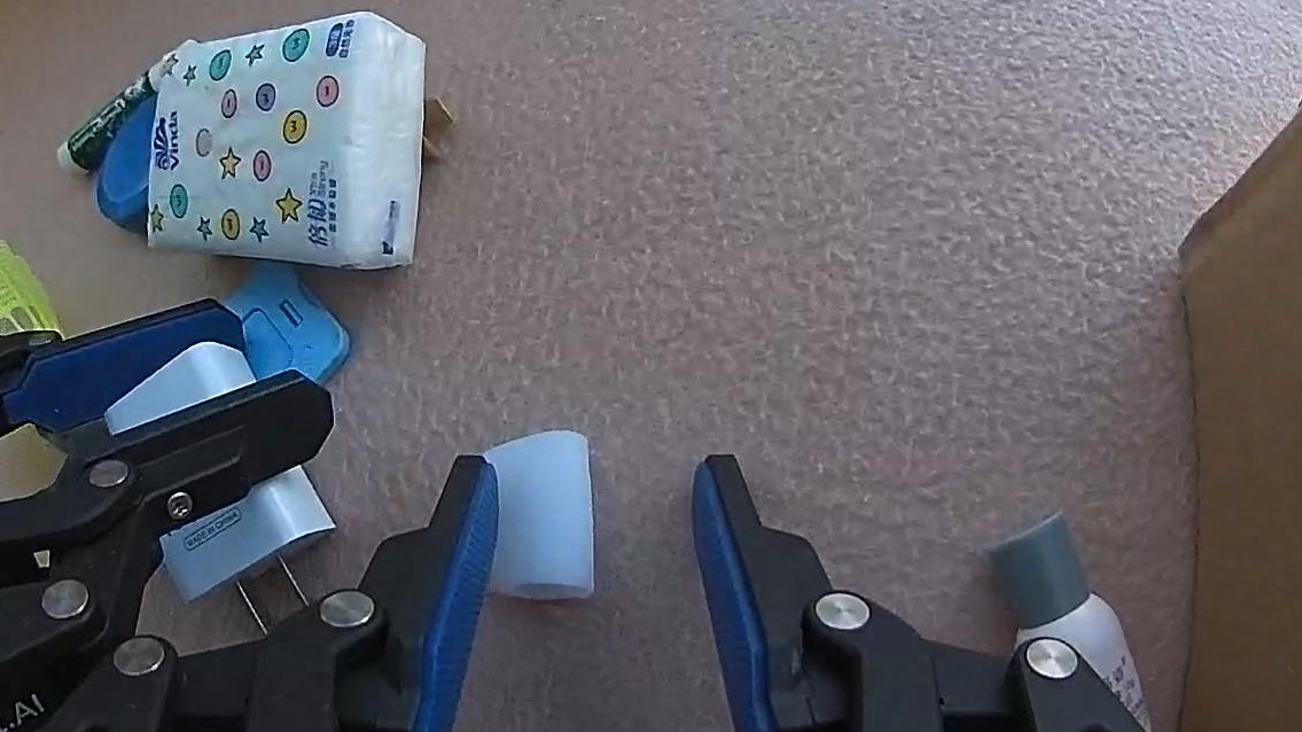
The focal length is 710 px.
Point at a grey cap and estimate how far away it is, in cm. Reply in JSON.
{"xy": [1066, 600], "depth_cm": 8.9}
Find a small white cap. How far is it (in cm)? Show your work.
Pixel: (550, 514)
Edges: (535, 433), (545, 601)
Apparent size = √((545 - 535)² + (601 - 433)²) = 168 px
Real size ≈ 3.1 cm
Depth = focal length × real size / apparent size = 710 × 3.1 / 168 = 13.1 cm
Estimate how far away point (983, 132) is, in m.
0.136
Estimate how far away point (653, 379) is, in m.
0.137
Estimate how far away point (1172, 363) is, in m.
0.108
